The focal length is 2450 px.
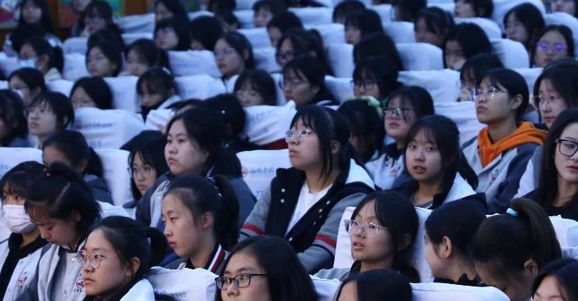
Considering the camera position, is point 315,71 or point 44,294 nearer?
point 44,294

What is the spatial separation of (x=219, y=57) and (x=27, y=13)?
3850 millimetres

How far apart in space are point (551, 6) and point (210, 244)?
8.07m

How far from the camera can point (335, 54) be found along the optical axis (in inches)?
545

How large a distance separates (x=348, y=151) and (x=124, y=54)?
6706mm

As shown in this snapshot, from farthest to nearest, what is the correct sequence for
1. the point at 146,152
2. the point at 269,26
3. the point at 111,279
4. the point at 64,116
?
1. the point at 269,26
2. the point at 64,116
3. the point at 146,152
4. the point at 111,279

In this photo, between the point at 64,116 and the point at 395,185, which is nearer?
the point at 395,185

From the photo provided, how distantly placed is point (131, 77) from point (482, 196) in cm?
595

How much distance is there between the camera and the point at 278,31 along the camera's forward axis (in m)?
15.1

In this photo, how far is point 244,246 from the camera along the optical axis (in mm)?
6189

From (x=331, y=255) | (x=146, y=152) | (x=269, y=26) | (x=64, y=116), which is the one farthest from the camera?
(x=269, y=26)

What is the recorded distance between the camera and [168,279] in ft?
21.9

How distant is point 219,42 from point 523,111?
15.7ft

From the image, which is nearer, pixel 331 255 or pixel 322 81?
pixel 331 255

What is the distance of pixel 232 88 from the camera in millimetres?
13418

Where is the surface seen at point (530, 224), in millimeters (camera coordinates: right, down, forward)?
(600, 183, 6065)

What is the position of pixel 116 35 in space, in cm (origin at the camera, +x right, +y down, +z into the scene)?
(-108, -72, 1531)

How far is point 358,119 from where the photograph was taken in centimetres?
1010

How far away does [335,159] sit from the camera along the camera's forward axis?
8478 mm

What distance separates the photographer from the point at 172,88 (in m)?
12.8

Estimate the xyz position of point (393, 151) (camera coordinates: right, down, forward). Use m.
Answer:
(0.42, 0.00, 9.81)

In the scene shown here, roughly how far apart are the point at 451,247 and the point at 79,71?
9140mm

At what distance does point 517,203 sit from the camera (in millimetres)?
6127
